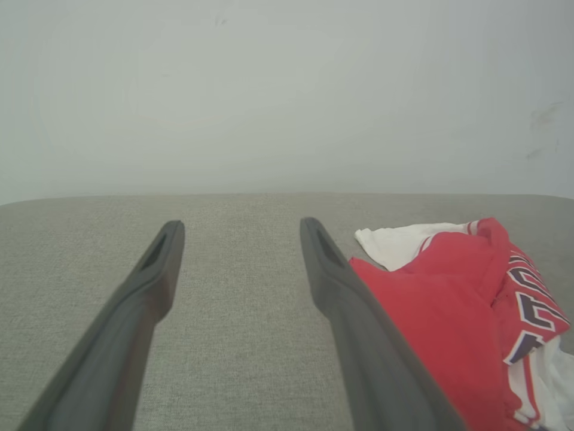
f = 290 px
The surface at [235, 212] or the garment at [473, 310]: which one is nearer the camera? Reply in plain English.
The garment at [473, 310].
I'd like the distance from the camera to the surface at [414, 289]. Reply in plain English.
The surface at [414, 289] sits about 24.3cm away.
In terms of depth, which comes first from the camera: the surface at [42, 303] or the surface at [198, 224]? Reply in plain English.
The surface at [42, 303].
Give me the depth of the surface at [525, 74]. Reply in plain English.
It's 64.4cm away.
What's the camera depth reading for the surface at [106, 327]? Reply in plain English.
Depth: 6.1cm.
Distance from the garment at [473, 310] to the surface at [198, 224]? Reply in plain English.
About 30.3cm.
Give the depth of the surface at [95, 280] relative to the camera. Reply in plain English.
That's 28.0cm.
